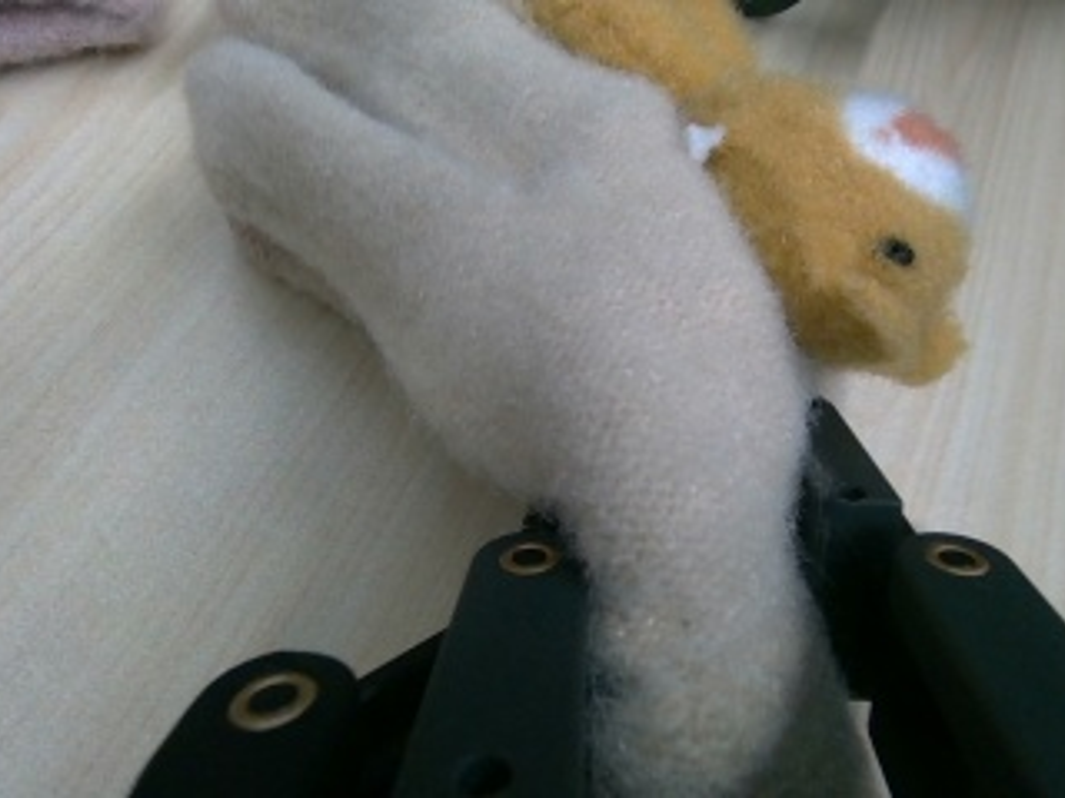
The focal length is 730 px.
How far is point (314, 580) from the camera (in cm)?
10.7
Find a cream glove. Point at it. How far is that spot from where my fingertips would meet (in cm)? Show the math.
Where the fingertips would meet: pixel (697, 447), depth ~ 11.4 cm
Cream glove: pixel (467, 184), depth ~ 8.5 cm
Forward = object depth - fingertip depth = 8.5 - 11.4 = -2.9 cm
Right of the fingertips ~ -2.9 cm
Down from the fingertips ~ -3.3 cm
Distance = sqrt(forward**2 + right**2 + down**2) = sqrt((-2.9)**2 + (-2.9)**2 + (-3.3)**2) = 5.3 cm
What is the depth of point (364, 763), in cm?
6.0
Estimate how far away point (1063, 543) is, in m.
0.15
